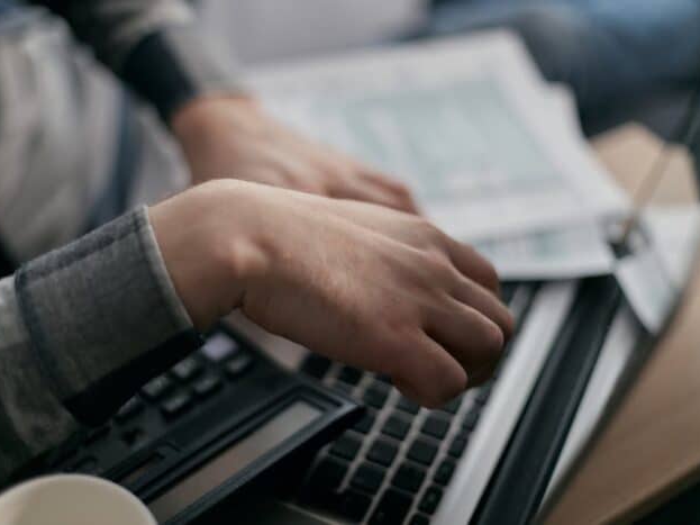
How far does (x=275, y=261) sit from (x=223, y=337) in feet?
0.42

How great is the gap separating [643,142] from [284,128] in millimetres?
327

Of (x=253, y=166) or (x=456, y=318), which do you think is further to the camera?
(x=253, y=166)

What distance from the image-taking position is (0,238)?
0.79 m

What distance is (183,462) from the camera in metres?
0.46

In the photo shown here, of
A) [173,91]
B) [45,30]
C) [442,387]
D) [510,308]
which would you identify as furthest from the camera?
[45,30]

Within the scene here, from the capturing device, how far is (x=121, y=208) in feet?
2.85

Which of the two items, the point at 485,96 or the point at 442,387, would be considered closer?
the point at 442,387

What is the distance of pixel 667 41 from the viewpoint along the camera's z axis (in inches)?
40.9

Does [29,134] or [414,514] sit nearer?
[414,514]

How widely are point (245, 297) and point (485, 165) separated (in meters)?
0.36

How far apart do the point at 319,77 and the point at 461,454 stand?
1.43ft

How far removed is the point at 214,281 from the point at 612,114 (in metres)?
0.72

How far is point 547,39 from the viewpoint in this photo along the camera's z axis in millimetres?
931

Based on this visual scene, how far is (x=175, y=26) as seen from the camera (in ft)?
2.48

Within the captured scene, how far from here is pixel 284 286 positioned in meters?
0.43

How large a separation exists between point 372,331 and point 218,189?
0.10m

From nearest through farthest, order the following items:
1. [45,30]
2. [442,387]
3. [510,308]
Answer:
[442,387] → [510,308] → [45,30]

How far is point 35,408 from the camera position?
41 centimetres

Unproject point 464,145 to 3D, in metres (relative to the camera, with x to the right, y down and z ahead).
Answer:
(0.09, -0.10, 0.76)

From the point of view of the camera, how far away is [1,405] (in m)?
0.41

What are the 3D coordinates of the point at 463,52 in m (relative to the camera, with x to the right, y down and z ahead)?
(0.10, -0.19, 0.86)

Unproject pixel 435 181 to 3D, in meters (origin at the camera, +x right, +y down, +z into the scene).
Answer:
(0.07, -0.06, 0.73)
